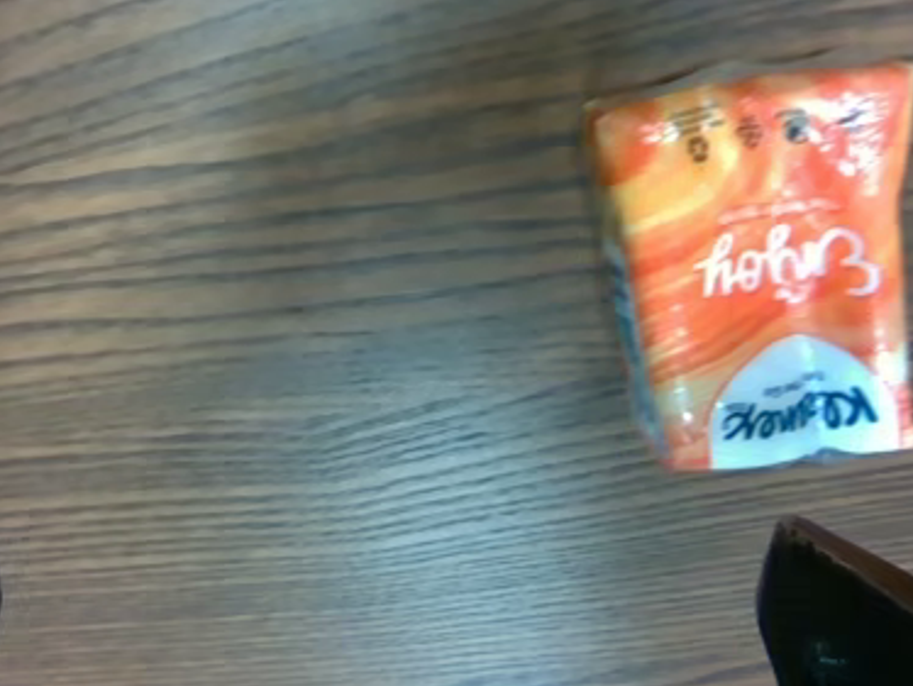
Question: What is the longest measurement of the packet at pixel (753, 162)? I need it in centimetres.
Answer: 7.4 centimeters.

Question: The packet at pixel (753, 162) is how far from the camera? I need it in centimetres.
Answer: 13.5 centimeters.

